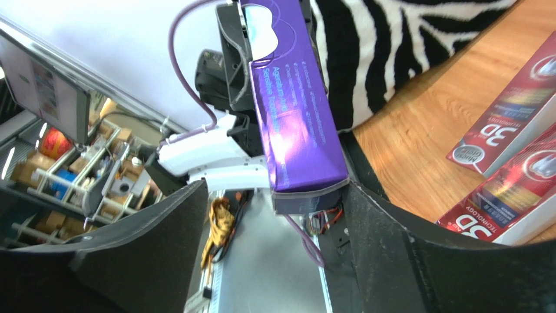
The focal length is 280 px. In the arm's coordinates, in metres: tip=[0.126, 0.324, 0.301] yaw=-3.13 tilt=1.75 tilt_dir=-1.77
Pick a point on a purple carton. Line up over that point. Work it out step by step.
Purple carton: at (306, 162)
Spot straight below the gripper: below the image
Gap right in the image ≈ 0.022 m
Gap up in the image ≈ 0.003 m
Image right, in the arm's axes = (cos(yaw), sin(yaw)) = (cos(-3.13), sin(-3.13)) = (-1.000, -0.012)
Image up, in the arm's axes = (-sin(yaw), cos(yaw)) = (0.012, -1.000)
Move = gap right × image right + gap up × image up = 0.022 × (-1.000, -0.012) + 0.003 × (0.012, -1.000) = (-0.022, -0.003) m
Goal = tip + move = (0.126, 0.324) + (-0.022, -0.003) = (0.104, 0.321) m
Length of the move = √((-0.022)² + (-0.003)²) = 0.022 m
Lined up already (within 0.02 m)? 0.022 ≥ 0.02, so no
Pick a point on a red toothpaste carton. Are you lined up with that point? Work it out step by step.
Red toothpaste carton: at (516, 118)
Spot straight below the gripper: below the image
Gap right in the image ≈ 0.142 m
Gap up in the image ≈ 0.174 m
Image right, in the arm's axes = (cos(yaw), sin(yaw)) = (cos(-3.13), sin(-3.13)) = (-1.000, -0.012)
Image up, in the arm's axes = (-sin(yaw), cos(yaw)) = (0.012, -1.000)
Move = gap right × image right + gap up × image up = 0.142 × (-1.000, -0.012) + 0.174 × (0.012, -1.000) = (-0.140, -0.176) m
Goal = tip + move = (0.126, 0.324) + (-0.140, -0.176) = (-0.014, 0.148) m
Length of the move = √((-0.140)² + (-0.176)²) = 0.225 m
Lined up (within 0.02 m)? 0.225 ≥ 0.02, so no
